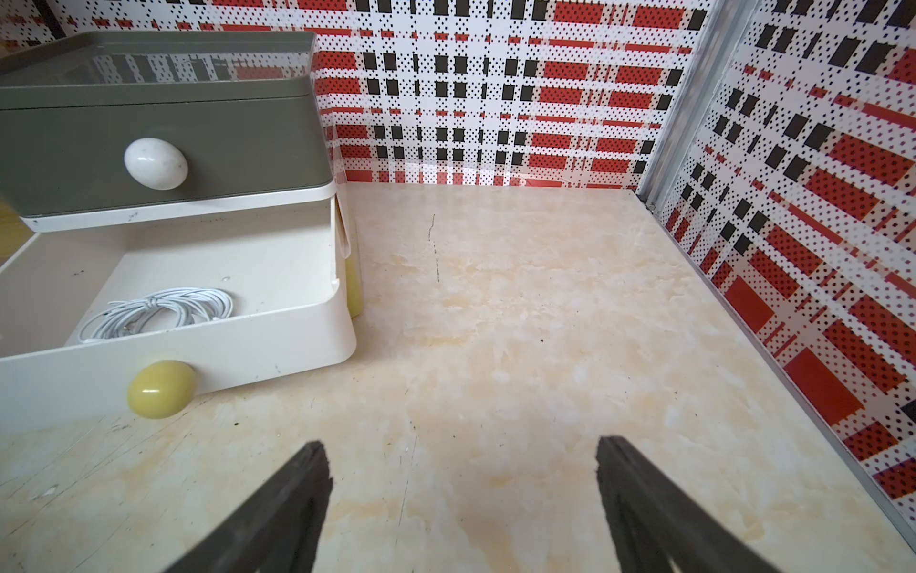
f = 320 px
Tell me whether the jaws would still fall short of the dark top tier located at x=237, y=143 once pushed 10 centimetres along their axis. Yep.
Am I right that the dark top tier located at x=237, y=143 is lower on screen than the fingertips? Nope.
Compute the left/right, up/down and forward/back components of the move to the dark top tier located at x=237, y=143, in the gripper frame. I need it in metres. 0.155 metres to the left, 0.069 metres up, 0.171 metres forward.
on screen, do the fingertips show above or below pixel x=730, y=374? Below.
